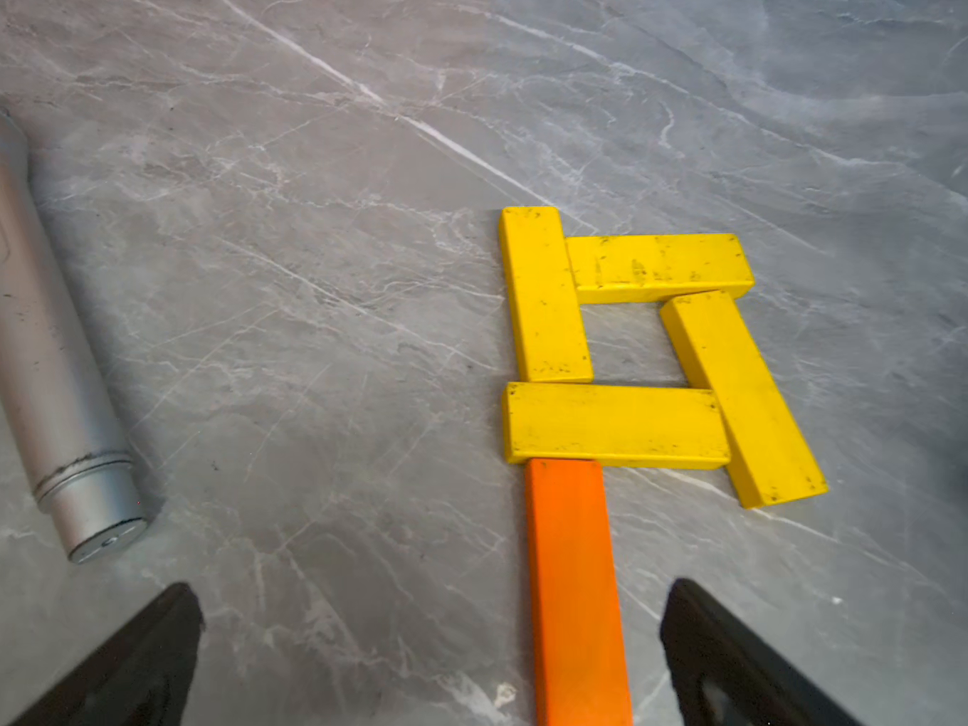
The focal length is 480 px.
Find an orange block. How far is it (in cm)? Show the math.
Position in the image: (576, 612)
Opposite edges: (531, 615), (620, 607)
Apparent size = sqrt((620 - 531)**2 + (615 - 607)**2) = 89 px
Real size ~ 3.2 cm
Depth = focal length * real size / apparent size = 480 * 3.2 / 89 = 17.3 cm
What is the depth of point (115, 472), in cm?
17.2
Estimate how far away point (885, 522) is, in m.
0.201
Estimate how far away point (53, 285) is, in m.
0.201
